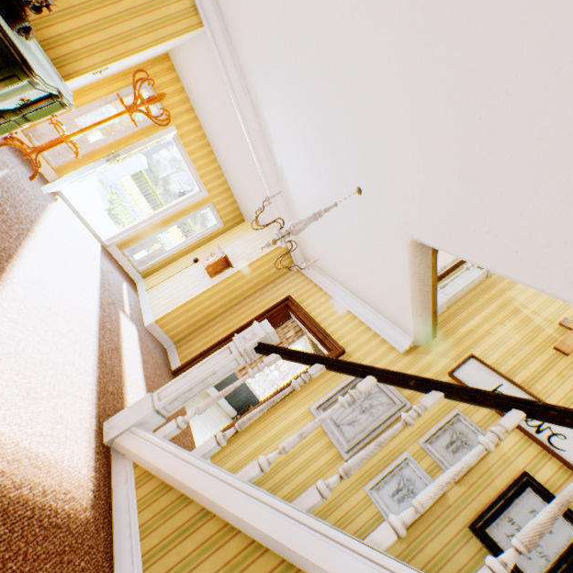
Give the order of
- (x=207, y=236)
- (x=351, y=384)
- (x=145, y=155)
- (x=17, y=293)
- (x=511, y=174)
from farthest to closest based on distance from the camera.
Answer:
(x=145, y=155) > (x=207, y=236) > (x=351, y=384) > (x=17, y=293) > (x=511, y=174)

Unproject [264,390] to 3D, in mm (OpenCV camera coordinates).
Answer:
(-589, 2717, 7695)

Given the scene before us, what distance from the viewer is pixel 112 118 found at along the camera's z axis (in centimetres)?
443

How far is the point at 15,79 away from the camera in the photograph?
4.63 ft

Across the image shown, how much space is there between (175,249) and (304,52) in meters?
4.87

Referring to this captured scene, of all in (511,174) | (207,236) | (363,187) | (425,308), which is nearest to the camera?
(511,174)

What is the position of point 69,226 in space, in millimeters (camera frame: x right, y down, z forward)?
(-3376, -937, 4535)

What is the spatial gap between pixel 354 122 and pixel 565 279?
2.00m

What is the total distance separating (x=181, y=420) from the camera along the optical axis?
2.32 meters

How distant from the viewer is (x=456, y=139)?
1936 mm

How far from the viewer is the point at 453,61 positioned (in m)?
1.70

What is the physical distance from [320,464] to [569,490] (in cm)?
240

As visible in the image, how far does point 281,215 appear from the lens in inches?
212

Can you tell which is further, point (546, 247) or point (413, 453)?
point (413, 453)

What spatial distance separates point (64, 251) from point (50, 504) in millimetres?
3186

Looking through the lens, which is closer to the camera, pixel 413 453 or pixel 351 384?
pixel 413 453

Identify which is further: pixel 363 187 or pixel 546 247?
pixel 363 187

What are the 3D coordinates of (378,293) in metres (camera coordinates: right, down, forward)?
(1.28, 0.09, 4.10)

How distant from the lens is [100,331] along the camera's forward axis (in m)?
3.40

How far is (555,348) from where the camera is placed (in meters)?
3.43

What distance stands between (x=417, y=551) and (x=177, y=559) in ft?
6.97

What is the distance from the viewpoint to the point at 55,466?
178 cm

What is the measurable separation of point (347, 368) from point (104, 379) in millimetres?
2355
